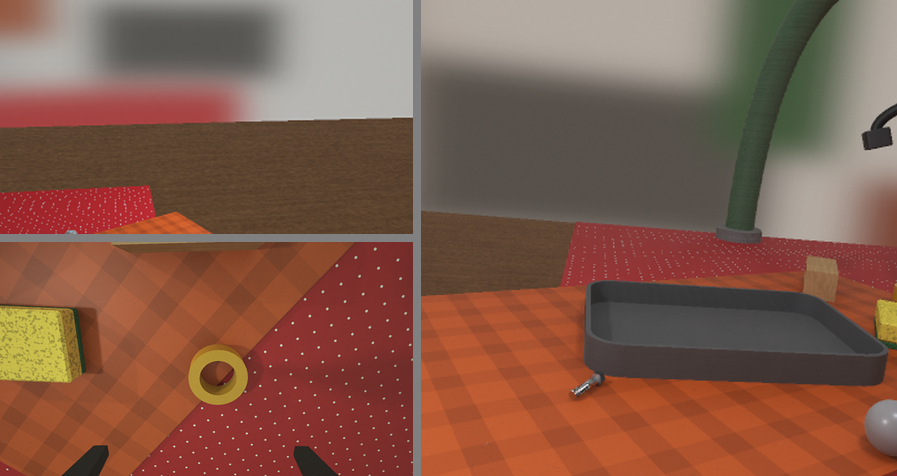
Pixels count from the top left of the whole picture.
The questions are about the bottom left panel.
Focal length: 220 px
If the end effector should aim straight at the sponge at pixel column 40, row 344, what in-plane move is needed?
0.127 m left, 0.020 m up

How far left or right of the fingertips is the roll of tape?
0.018 m right

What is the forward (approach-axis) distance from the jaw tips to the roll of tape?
around 0.102 m

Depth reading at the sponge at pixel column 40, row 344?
around 0.170 m

